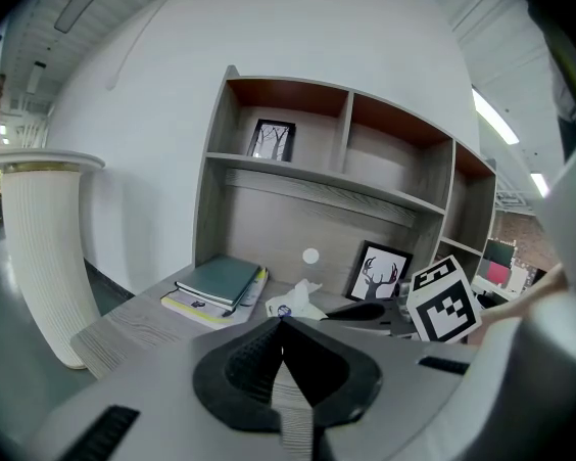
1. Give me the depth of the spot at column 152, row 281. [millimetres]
559 mm
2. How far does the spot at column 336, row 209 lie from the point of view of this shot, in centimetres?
44.4 cm
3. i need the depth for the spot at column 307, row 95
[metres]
0.322 m
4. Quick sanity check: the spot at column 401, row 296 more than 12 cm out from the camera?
yep
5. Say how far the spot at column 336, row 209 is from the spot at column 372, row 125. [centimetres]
27.7 cm
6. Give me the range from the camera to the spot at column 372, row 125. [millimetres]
381 mm
